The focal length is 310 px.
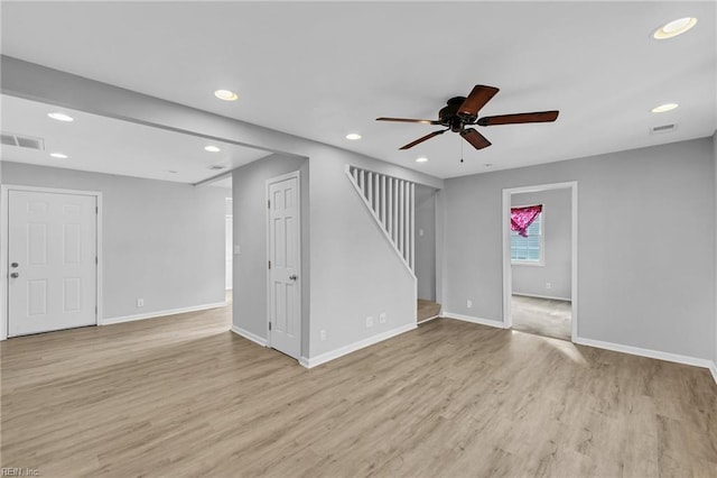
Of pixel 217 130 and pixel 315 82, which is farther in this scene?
pixel 217 130

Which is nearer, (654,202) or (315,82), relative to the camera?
(315,82)

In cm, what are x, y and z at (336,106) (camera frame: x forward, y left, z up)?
(256, 18, 111)

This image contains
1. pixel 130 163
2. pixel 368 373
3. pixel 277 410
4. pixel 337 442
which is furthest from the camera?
pixel 130 163

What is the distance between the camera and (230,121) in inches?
109

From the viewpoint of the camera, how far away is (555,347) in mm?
3996

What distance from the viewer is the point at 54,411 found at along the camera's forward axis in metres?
2.52

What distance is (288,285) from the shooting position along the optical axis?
3686 mm

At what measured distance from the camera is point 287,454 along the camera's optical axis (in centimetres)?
202

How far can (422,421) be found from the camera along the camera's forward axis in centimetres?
238

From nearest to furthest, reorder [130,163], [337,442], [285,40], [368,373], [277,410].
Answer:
[285,40] < [337,442] < [277,410] < [368,373] < [130,163]

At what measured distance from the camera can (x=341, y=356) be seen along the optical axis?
3674 mm

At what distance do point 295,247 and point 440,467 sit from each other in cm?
248

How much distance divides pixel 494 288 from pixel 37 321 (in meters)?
6.97

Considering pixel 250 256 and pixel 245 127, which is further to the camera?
pixel 250 256

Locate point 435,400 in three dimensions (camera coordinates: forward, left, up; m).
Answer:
(2.70, -0.68, -1.42)

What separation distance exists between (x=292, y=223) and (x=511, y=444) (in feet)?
9.38

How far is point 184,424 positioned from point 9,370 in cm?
258

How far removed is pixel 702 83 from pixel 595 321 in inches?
116

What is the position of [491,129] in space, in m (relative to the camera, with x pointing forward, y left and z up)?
(3.09, -1.34, 1.10)

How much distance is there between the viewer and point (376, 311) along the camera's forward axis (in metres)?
4.21

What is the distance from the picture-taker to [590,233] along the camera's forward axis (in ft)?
13.4

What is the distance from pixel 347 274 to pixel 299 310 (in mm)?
727
